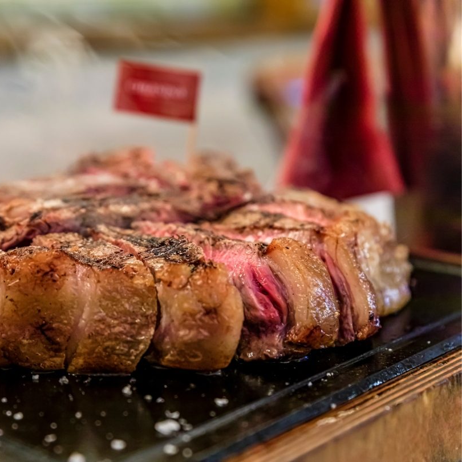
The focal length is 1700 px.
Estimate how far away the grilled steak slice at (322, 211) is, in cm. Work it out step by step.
Endpoints: (265, 198), (409, 301)
True size ≈ 6.4 cm
Apparent size = √((409 - 265)² + (301 - 198)²) = 177 px
Depth = focal length · true size / apparent size = 1700 · 6.4 / 177 = 61.5 cm
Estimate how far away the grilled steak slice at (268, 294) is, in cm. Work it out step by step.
Endpoints: (133, 224), (336, 340)
True size ≈ 7.8 cm
Apparent size = √((336 - 133)² + (340 - 224)²) = 234 px
Depth = focal length · true size / apparent size = 1700 · 7.8 / 234 = 56.7 cm
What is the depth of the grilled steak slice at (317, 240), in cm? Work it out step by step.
Endpoints: (238, 208), (376, 332)
True size ≈ 6.4 cm
Apparent size = √((376 - 238)² + (332 - 208)²) = 186 px
Depth = focal length · true size / apparent size = 1700 · 6.4 / 186 = 58.5 cm
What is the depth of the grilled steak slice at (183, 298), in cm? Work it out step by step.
Endpoints: (99, 227), (226, 366)
True size ≈ 6.2 cm
Apparent size = √((226 - 99)² + (366 - 227)²) = 188 px
Depth = focal length · true size / apparent size = 1700 · 6.2 / 188 = 56.1 cm
